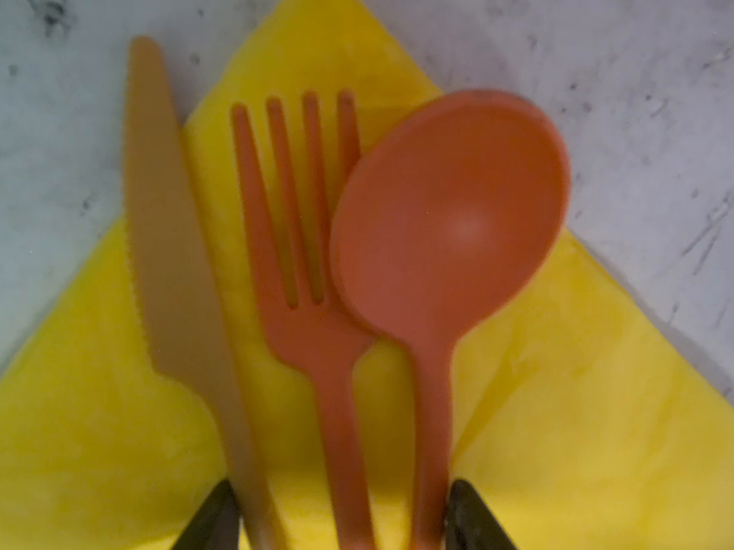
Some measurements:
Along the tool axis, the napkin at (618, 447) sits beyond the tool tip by 1.0 cm.
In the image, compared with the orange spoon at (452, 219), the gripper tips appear lower.
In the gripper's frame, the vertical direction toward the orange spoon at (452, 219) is up.
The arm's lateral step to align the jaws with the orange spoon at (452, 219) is 1.8 cm to the right.
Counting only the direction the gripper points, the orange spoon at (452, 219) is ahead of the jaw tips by 0.8 cm.
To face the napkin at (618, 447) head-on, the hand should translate 6.2 cm to the right and 0.6 cm up.
